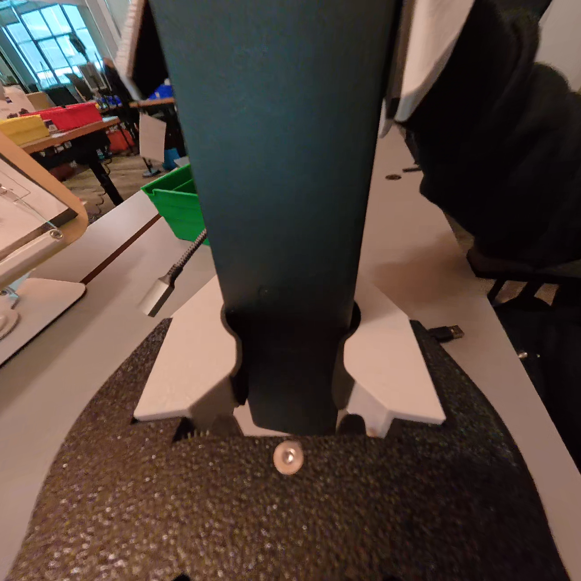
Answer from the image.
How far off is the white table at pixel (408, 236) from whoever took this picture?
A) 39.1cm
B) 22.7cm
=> A
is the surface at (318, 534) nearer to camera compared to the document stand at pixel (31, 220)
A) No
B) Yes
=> B
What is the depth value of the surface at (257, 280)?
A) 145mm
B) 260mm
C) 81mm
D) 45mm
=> C
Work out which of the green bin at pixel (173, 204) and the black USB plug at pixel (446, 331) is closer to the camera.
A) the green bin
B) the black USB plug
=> B
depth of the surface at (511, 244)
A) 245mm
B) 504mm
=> A
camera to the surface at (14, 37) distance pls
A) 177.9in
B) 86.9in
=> A
